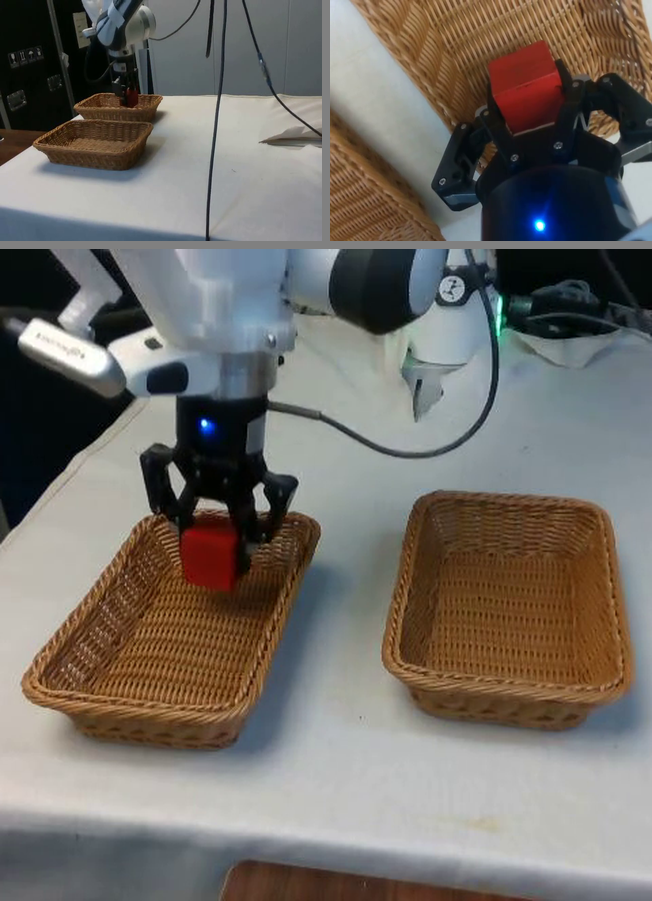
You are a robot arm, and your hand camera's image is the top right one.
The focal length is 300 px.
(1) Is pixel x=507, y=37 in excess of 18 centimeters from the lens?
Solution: Yes
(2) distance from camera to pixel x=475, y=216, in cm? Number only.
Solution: 44.4
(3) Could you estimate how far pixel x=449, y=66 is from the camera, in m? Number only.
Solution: 0.287
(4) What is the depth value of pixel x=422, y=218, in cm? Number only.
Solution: 34.7
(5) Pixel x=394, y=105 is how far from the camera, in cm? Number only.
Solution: 33.2
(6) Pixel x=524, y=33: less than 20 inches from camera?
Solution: Yes
